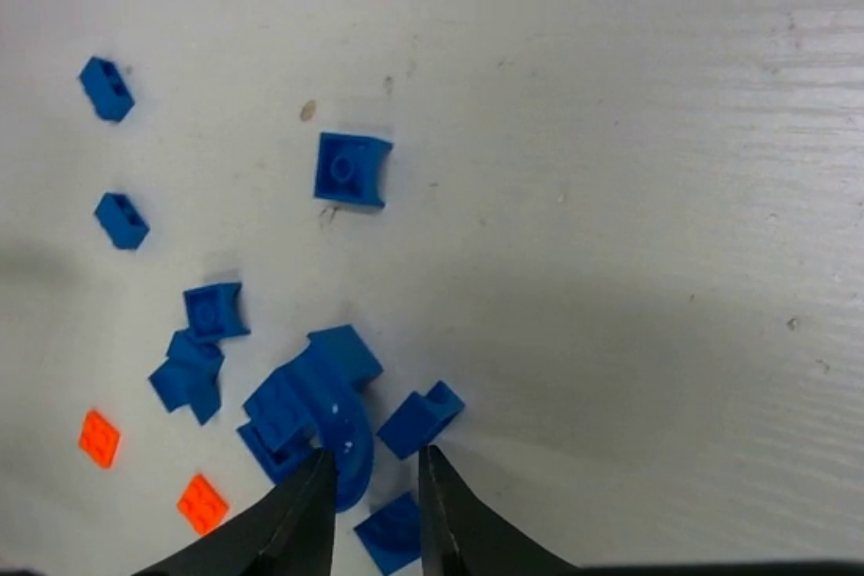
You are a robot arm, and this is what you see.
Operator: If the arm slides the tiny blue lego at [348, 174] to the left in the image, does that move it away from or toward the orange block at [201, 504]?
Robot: toward
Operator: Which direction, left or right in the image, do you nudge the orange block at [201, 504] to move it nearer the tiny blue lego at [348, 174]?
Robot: right
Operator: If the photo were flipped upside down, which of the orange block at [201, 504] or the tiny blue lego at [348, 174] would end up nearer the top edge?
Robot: the orange block
